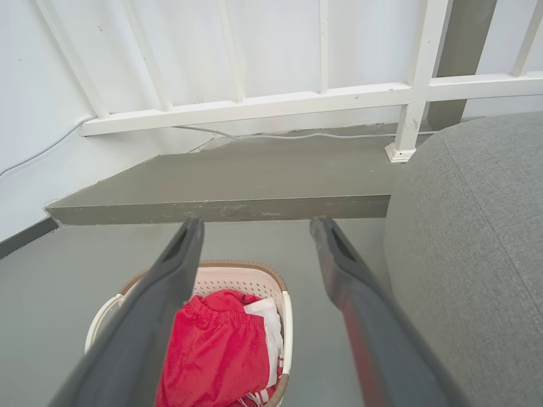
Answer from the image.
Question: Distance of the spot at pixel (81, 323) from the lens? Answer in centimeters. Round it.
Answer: 56

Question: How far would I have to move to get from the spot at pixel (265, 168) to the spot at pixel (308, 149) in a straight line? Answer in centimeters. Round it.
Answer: 14

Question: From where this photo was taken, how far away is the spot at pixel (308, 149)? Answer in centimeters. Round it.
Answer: 82

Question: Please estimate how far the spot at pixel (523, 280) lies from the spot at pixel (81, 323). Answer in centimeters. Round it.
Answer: 71

